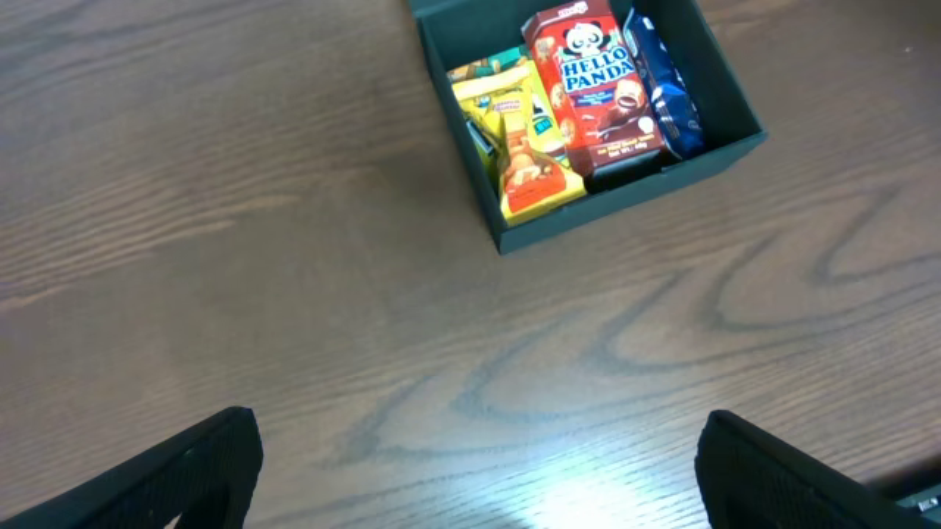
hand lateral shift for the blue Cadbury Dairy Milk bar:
Right by 16.2cm
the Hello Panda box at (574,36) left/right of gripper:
Right
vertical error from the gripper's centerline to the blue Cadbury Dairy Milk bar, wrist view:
Up by 1.2cm
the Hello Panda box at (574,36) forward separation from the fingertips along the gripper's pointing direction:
35.4cm
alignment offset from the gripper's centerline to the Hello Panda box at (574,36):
Right by 8.0cm; up by 7.0cm
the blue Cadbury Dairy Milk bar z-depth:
37.9cm
